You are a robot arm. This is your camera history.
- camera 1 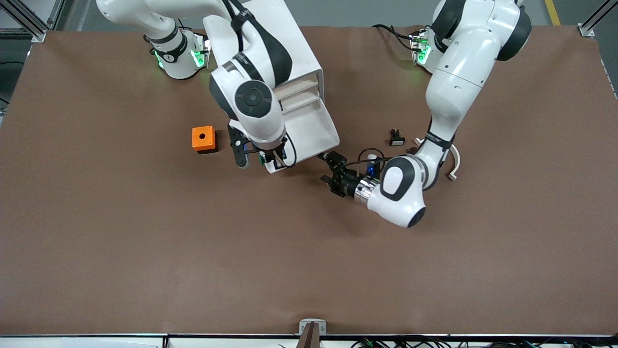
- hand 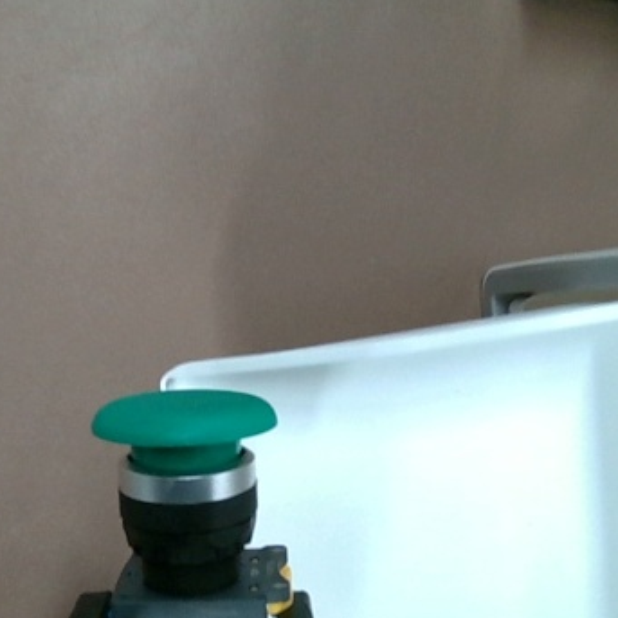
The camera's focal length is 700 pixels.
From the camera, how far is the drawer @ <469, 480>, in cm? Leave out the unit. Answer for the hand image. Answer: 26.7
